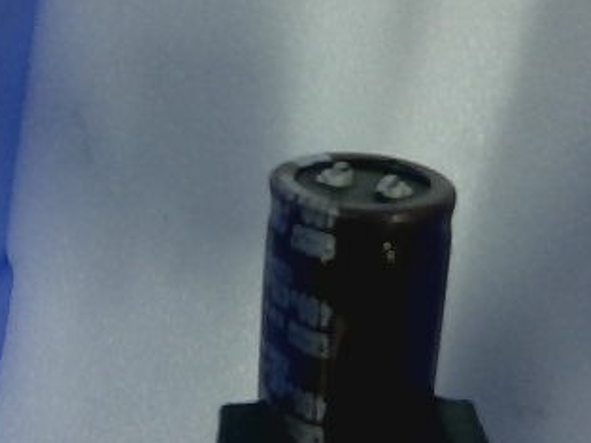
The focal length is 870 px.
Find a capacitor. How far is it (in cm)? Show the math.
Position in the image: (357, 223)
Opposite edges: (262, 321), (438, 333)
Span in pixels = sqrt((438 - 262)**2 + (333 - 321)**2) = 176 px
Physical span ~ 3.0 cm
Depth = focal length * physical span / span in pixels = 870 * 3.0 / 176 = 14.8 cm
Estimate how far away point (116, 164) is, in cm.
21.5
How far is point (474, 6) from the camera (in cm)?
20.3
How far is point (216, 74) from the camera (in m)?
0.209
